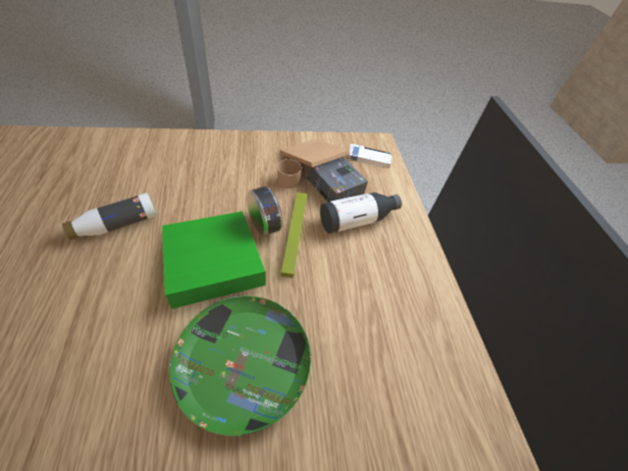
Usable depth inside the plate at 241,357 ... 18 mm
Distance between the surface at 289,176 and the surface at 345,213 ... 148 mm
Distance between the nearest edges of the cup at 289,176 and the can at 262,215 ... 72 mm
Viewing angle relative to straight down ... 40°
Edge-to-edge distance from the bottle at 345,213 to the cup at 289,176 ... 91 mm
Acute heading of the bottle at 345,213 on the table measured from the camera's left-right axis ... 22°
